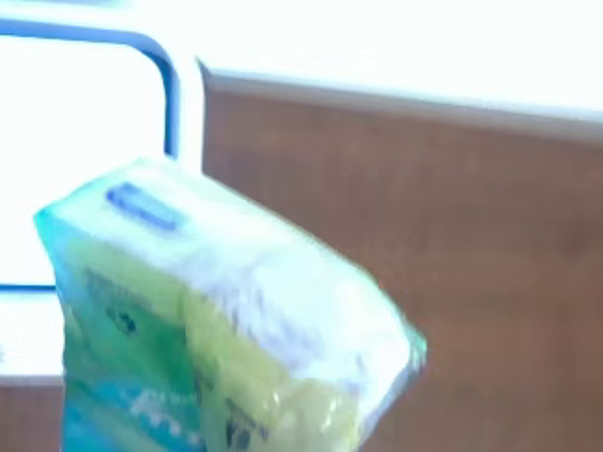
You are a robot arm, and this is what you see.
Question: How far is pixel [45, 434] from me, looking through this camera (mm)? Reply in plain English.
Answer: Measured from the camera, pixel [45, 434] is 234 mm away.

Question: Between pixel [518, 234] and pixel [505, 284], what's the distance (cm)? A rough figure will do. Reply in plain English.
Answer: The Euclidean distance from pixel [518, 234] to pixel [505, 284] measures 3 cm.

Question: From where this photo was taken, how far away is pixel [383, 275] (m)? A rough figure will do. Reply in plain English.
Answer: The range from the camera to pixel [383, 275] is 0.30 m.

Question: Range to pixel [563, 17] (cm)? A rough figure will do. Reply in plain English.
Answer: The z-distance from the camera to pixel [563, 17] is 34 cm.

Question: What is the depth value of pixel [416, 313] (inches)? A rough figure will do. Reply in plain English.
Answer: The depth of pixel [416, 313] is 12 in.

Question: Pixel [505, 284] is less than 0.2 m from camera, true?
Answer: No

